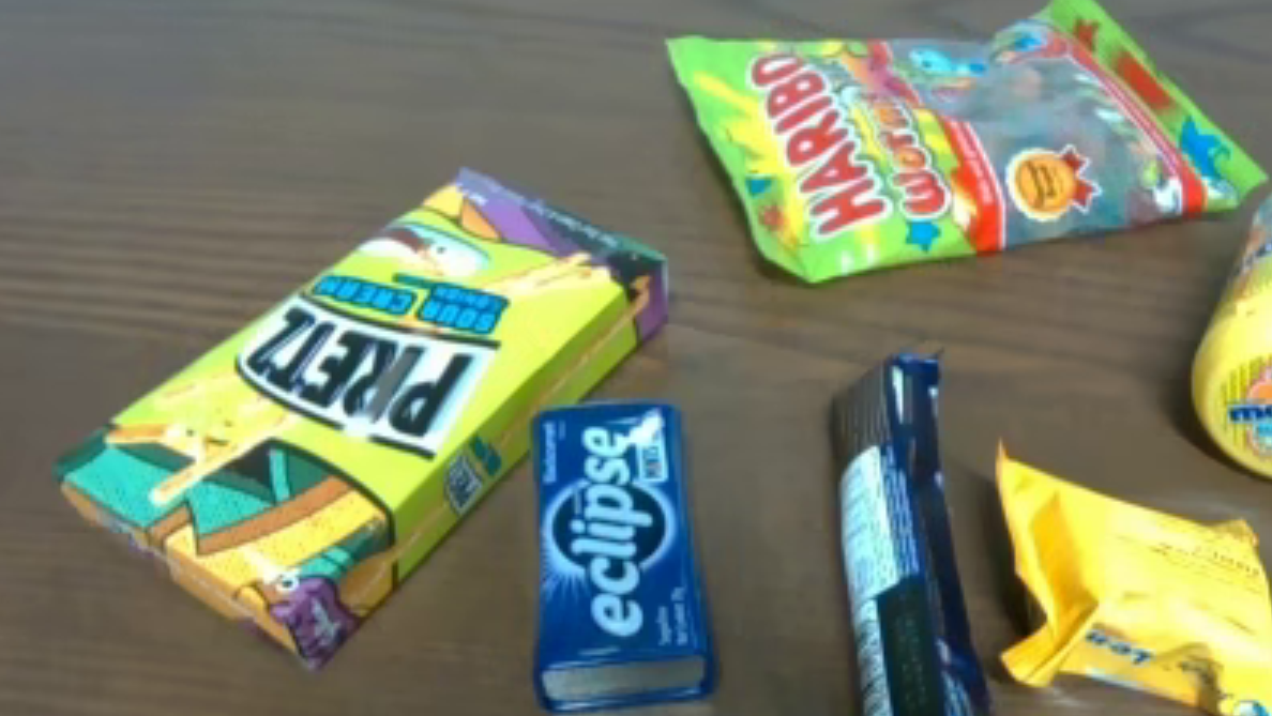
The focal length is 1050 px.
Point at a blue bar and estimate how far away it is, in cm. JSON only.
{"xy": [913, 624], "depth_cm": 22.7}
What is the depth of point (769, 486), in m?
0.287
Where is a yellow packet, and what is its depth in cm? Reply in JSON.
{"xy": [1151, 598], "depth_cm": 22.2}
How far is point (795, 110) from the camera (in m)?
0.378
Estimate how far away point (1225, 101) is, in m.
0.431
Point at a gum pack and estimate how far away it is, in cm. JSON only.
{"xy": [624, 560], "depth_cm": 24.0}
